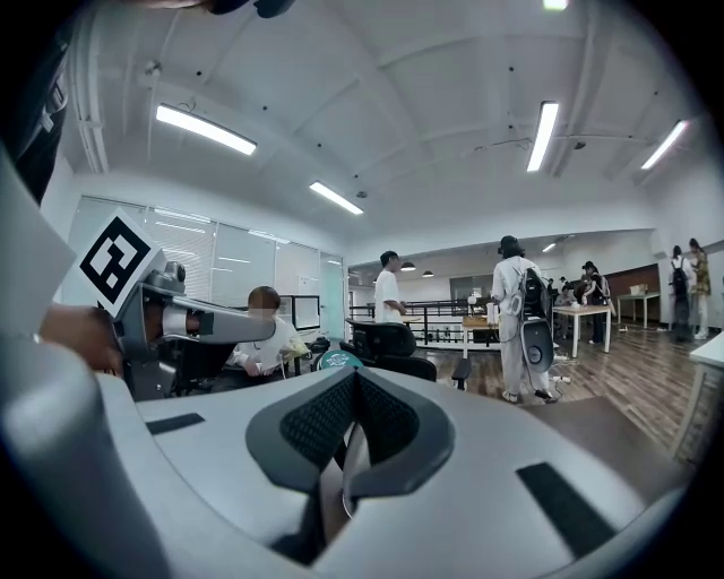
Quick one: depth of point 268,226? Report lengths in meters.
2.898
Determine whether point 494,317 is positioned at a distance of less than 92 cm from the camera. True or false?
false
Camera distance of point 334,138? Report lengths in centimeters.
223.9
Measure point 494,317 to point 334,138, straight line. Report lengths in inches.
138.6
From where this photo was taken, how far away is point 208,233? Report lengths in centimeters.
204.5
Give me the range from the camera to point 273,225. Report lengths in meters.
2.962
